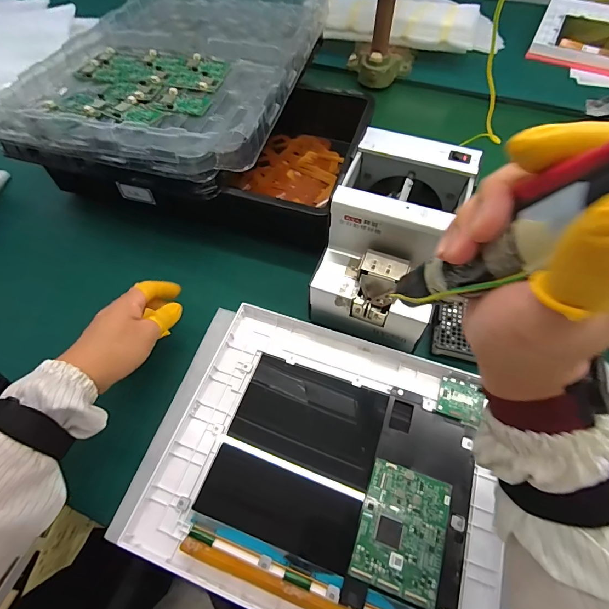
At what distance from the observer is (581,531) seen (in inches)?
7.15

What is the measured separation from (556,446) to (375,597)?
22.2cm

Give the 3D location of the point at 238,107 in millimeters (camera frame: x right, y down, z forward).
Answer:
(-79, -233, 436)

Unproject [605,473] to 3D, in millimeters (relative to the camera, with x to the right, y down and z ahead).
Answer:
(145, 81, 175)

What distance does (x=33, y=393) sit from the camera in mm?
287

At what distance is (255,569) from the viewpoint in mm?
306

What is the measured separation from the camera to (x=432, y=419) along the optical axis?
1.199ft

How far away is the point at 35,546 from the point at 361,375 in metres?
0.364

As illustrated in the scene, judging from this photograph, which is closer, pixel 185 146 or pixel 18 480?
pixel 18 480

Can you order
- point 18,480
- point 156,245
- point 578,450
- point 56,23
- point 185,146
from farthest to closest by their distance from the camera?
point 56,23 > point 156,245 > point 185,146 > point 18,480 > point 578,450

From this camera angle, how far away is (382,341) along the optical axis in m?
0.411

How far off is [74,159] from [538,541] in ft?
1.898

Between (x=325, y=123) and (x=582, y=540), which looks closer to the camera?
(x=582, y=540)

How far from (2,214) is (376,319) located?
63.3cm

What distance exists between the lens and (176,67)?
19.66 inches

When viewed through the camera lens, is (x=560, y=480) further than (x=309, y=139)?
No

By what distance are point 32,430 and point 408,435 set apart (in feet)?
1.078

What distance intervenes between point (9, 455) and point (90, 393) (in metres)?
0.067

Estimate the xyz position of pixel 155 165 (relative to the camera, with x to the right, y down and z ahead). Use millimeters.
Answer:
(-166, -154, 409)

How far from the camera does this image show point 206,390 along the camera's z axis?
1.288ft

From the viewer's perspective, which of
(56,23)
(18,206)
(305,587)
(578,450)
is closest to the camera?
(578,450)

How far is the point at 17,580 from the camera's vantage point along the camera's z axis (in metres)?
0.349

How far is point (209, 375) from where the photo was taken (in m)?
0.392
